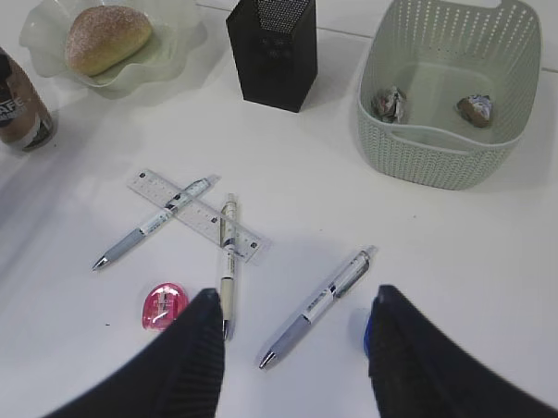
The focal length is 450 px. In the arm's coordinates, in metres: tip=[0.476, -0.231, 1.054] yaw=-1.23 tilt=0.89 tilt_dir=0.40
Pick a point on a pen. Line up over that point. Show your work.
Pen: pixel (348, 276)
Spot straight below the gripper: (312, 389)
Gap right in the picture ~ 0.036 m
Gap up in the picture ~ 0.092 m
Picture right, in the arm's axes = (cos(yaw), sin(yaw)) = (cos(-1.23), sin(-1.23)) = (0.334, -0.942)
Picture up, in the arm's axes = (-sin(yaw), cos(yaw)) = (0.942, 0.334)
Move = gap right * picture right + gap up * picture up = 0.036 * (0.334, -0.942) + 0.092 * (0.942, 0.334) = (0.099, -0.003) m
Goal = tip + move = (0.476, -0.231) + (0.099, -0.003) = (0.575, -0.234) m
Distance to move = sqrt(0.099**2 + (-0.003)**2) = 0.099 m
Lined up before moving (within 0.02 m)? 0.099 >= 0.02, so no
